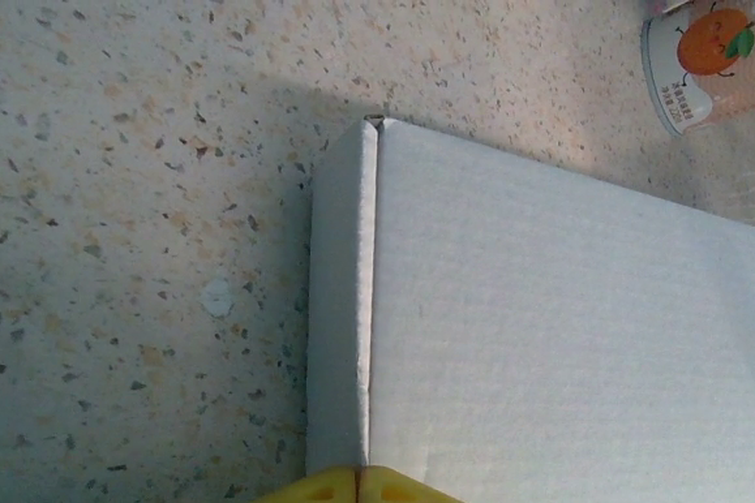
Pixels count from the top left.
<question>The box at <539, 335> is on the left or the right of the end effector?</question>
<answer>It's right for the box at <539, 335>.</answer>
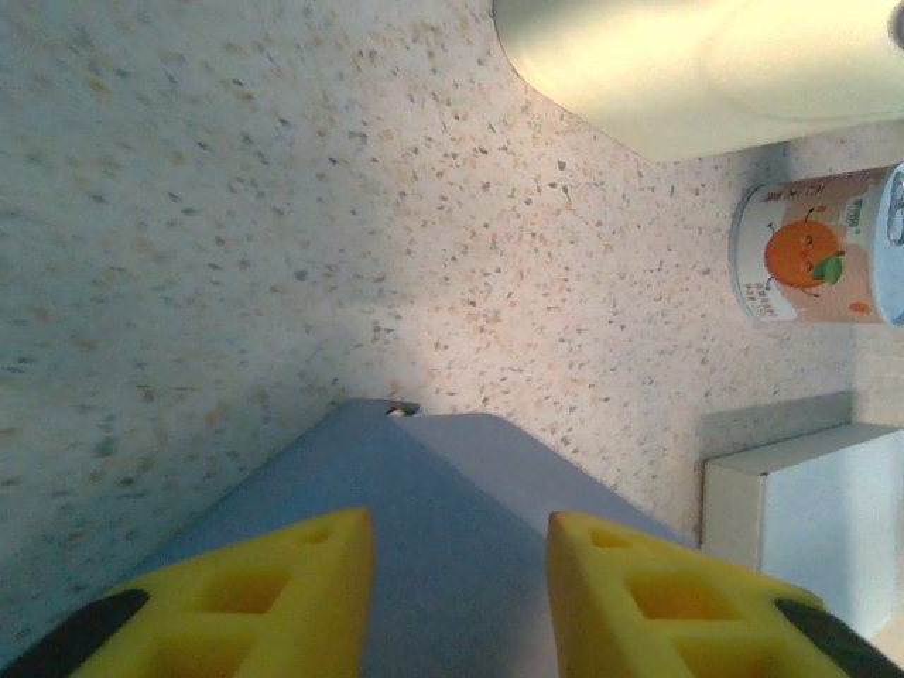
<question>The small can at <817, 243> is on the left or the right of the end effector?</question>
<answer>It's right for the small can at <817, 243>.</answer>
